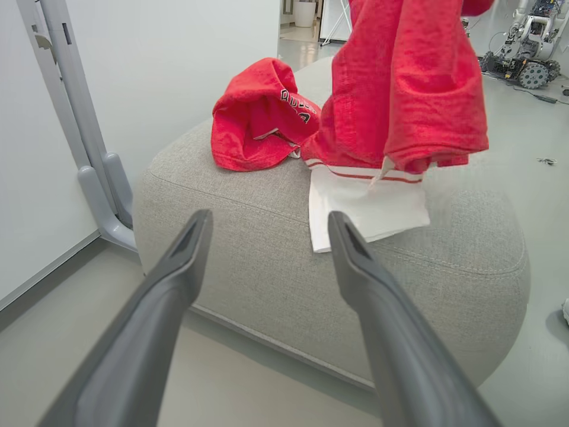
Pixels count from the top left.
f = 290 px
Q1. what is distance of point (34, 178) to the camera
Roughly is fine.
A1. 19 inches

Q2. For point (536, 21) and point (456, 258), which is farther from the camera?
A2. point (536, 21)

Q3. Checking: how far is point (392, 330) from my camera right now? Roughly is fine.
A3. 3 inches

